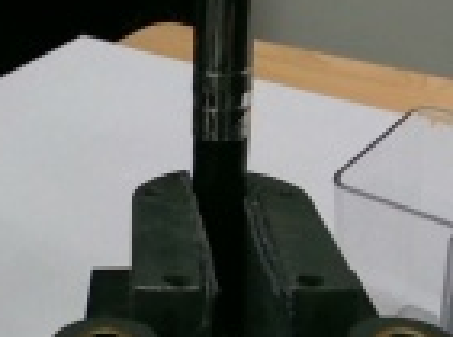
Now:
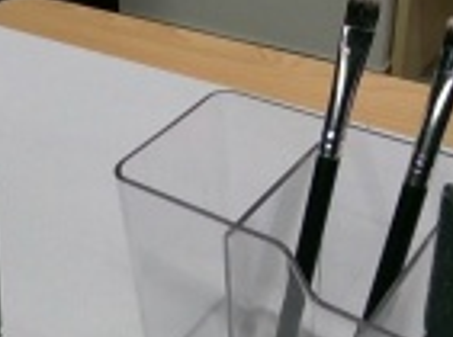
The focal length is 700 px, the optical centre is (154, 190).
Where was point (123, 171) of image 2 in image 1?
[342, 179]
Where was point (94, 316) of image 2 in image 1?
hidden
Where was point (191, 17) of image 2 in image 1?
[300, 44]
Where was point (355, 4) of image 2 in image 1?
out of view
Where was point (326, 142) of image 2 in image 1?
out of view
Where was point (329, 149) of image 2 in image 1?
out of view
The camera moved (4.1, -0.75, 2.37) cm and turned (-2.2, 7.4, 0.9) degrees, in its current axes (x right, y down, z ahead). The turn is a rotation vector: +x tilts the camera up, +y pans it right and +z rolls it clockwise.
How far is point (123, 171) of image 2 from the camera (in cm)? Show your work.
In image 1: (342, 179)
Lens distortion: small
Corrected for the turn = (342, 179) rotated by (2.2, -7.4, -0.9) degrees = (248, 150)
Disparity in x = 248 - 123 = 125 px
Pixels from centre = 248 - 154 = 94 px
Depth = (focal length × move right - pixels from centre × move ahead) / disparity = (700 × 4.1 - 94 × 2.37) / 125 = (2870 - 222.78) / 125 = 2647.22 / 125 = 21.2 cm
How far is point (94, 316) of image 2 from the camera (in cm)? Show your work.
In image 1: hidden, so can't triangulate
Depth ≈ 30.3 cm
